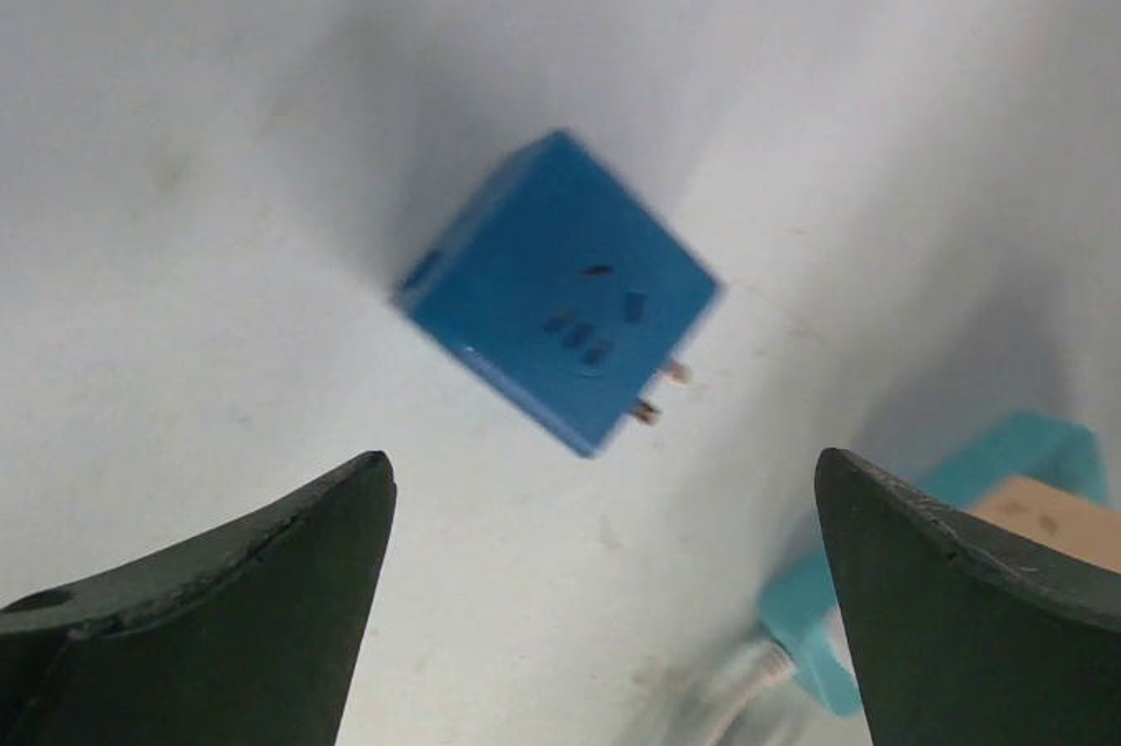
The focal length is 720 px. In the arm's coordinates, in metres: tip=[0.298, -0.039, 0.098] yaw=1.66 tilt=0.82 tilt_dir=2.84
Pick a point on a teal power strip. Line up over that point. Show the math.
Teal power strip: pixel (1037, 446)
Where the gripper would land: (560, 439)
Offset right in the picture ≈ 0.219 m
Offset up in the picture ≈ -0.030 m
Picture right, in the arm's axes = (cos(yaw), sin(yaw)) = (cos(1.66), sin(1.66)) = (-0.089, 0.996)
Picture up, in the arm's axes = (-sin(yaw), cos(yaw)) = (-0.996, -0.089)
Move = offset right * picture right + offset up * picture up = 0.219 * (-0.089, 0.996) + (-0.030) * (-0.996, -0.089) = (0.010, 0.221) m
Goal = tip + move = (0.298, -0.039) + (0.010, 0.221) = (0.308, 0.182) m
Distance to move = sqrt(0.010^2 + 0.221^2) = 0.221 m
Lined up before moving (within 0.02 m)? 0.221 >= 0.02, so no
